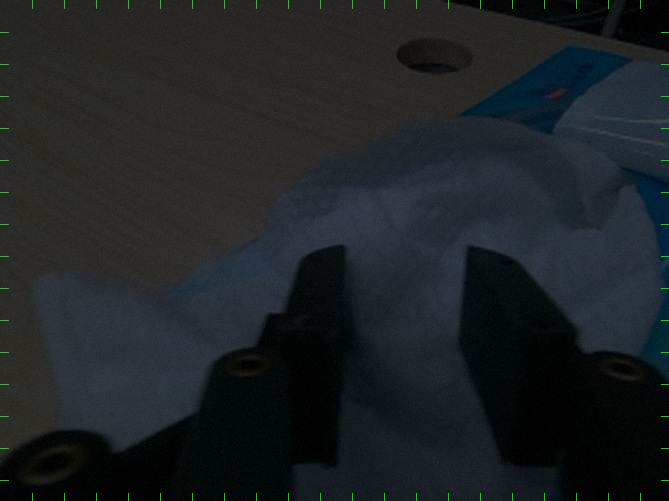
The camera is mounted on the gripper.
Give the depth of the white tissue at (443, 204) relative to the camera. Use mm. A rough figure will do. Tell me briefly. 134mm, roughly.
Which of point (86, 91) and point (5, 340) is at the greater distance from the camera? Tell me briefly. My answer is point (86, 91).
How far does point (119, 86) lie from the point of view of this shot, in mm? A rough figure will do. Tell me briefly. I'd estimate 311mm.
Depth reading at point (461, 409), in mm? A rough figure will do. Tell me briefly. Estimated at 94mm.
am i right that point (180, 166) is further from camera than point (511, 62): No
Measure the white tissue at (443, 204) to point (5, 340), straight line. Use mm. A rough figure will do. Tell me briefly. About 167mm apart.
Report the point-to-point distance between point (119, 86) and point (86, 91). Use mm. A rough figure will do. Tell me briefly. Approximately 19mm.
